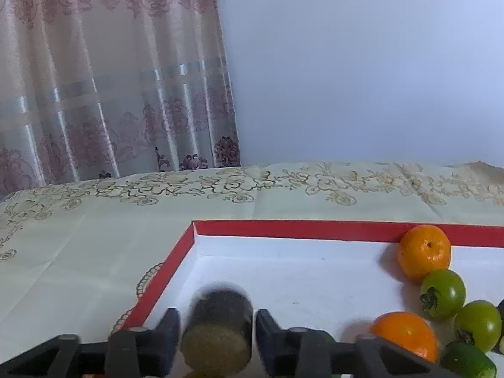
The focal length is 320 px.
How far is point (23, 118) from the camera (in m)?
0.59
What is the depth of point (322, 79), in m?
0.88
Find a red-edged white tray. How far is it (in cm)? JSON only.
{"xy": [330, 276], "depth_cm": 23.7}
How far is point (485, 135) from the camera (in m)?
0.66
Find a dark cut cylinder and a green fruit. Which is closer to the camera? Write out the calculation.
Dark cut cylinder: at (218, 336), depth ≈ 12.3 cm
Green fruit: at (443, 291), depth ≈ 16.7 cm
Comparison: 12.3 < 16.7
Answer: dark cut cylinder
